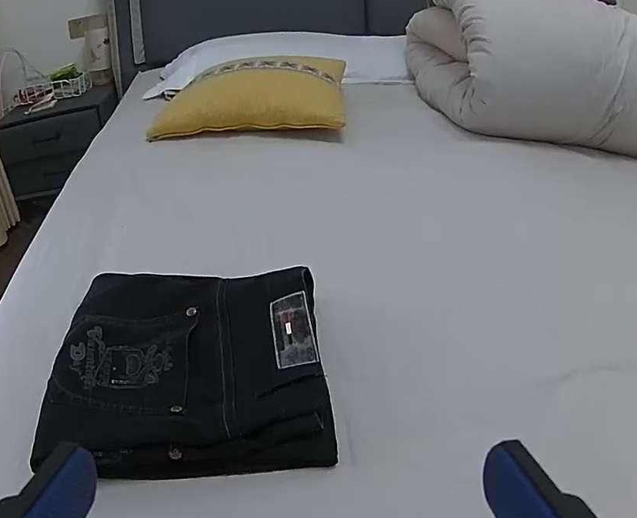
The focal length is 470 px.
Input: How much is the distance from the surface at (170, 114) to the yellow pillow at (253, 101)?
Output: 0.188 m
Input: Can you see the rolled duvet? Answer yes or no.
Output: yes
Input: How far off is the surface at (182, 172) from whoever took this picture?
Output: 0.834 m
